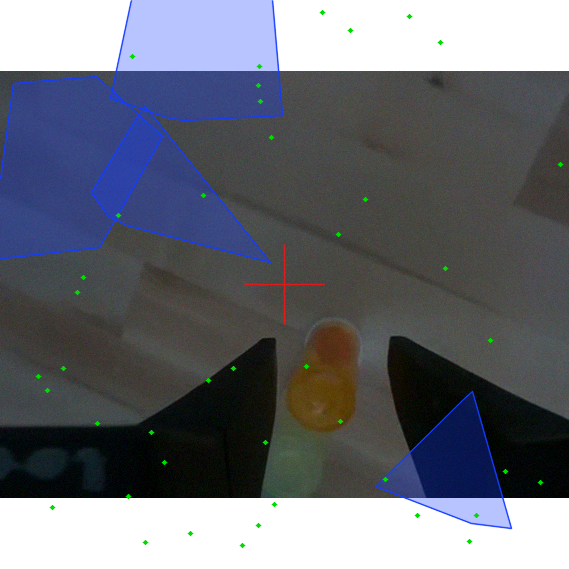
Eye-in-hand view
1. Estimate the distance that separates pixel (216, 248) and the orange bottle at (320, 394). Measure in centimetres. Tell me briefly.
Looks like 9.4 centimeters.
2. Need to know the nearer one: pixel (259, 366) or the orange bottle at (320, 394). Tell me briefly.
The nearer one is pixel (259, 366).
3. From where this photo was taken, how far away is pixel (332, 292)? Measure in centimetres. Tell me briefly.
17.5 centimeters from the camera.
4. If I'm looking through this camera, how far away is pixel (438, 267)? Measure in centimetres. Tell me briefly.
Depth: 16.4 centimeters.
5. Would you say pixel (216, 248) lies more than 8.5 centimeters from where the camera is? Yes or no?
yes
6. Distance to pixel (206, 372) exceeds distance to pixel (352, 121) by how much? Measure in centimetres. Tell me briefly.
It's 3.2 centimeters deeper.
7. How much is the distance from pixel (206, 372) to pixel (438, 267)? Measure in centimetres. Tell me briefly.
approx 12.2 centimeters
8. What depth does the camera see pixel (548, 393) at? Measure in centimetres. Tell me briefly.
16.1 centimeters.
